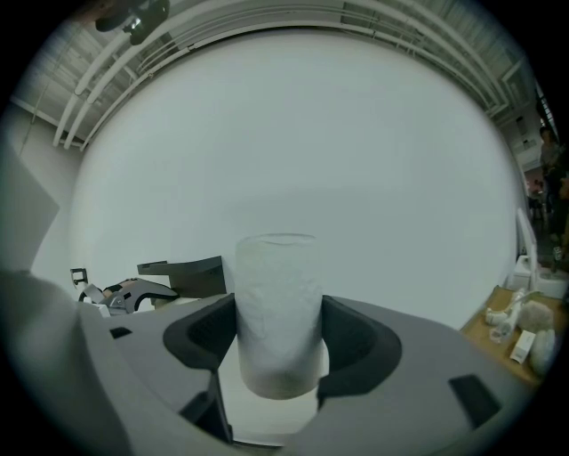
Prompt: The spot at pixel (270, 346) to the spot at pixel (404, 226), how far, in centimetres?
Response: Around 36.4 cm.

Prompt: In this picture, how far from the camera is the new roll, in centimetres?
Response: Around 8.7 cm.

